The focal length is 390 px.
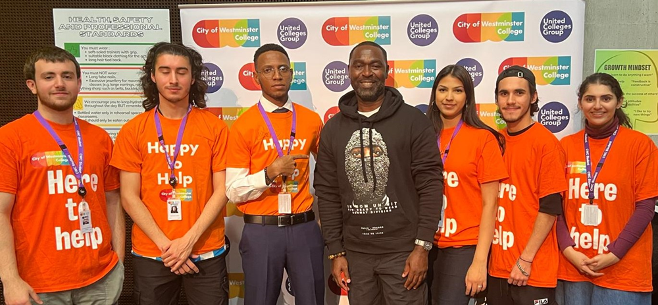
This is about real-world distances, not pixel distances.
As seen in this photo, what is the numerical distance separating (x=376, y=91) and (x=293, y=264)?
1141 mm

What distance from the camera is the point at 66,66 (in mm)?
2080

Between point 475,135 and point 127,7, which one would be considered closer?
point 475,135

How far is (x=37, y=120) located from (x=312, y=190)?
1884mm

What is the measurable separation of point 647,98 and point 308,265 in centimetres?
295

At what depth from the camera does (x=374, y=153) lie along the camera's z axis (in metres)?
2.02

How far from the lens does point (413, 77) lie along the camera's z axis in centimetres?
314

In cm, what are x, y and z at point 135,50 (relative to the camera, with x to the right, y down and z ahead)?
(-156, -82, 317)

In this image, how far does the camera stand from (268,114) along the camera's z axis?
96.4 inches

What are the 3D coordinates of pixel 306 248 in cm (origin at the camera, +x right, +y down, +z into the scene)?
(-14, 58, 238)

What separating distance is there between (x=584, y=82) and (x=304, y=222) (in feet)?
6.10

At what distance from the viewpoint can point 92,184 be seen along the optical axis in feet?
7.01

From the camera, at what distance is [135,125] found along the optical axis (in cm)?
230

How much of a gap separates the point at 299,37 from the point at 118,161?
5.36 feet

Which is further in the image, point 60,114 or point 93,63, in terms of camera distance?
point 93,63

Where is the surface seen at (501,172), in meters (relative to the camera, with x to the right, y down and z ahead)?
(0.91, 0.10, 2.09)

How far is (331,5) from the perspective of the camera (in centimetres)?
312

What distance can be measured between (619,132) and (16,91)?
14.6 feet

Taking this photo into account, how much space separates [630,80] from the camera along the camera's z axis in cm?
310

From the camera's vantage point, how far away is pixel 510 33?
3.05 meters

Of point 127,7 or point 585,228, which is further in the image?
point 127,7
